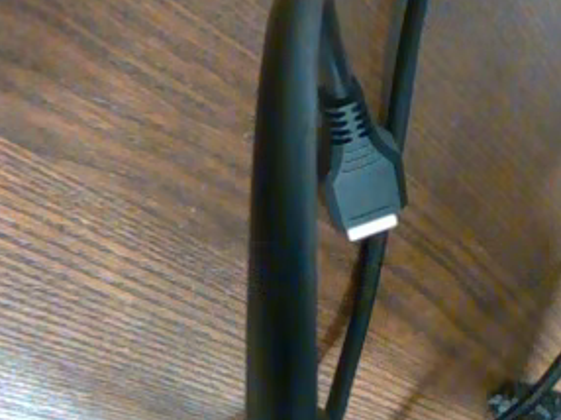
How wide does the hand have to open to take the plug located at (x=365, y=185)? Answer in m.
Around 0.017 metres across.
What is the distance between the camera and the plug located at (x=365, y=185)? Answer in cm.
Its depth is about 15.5 centimetres.
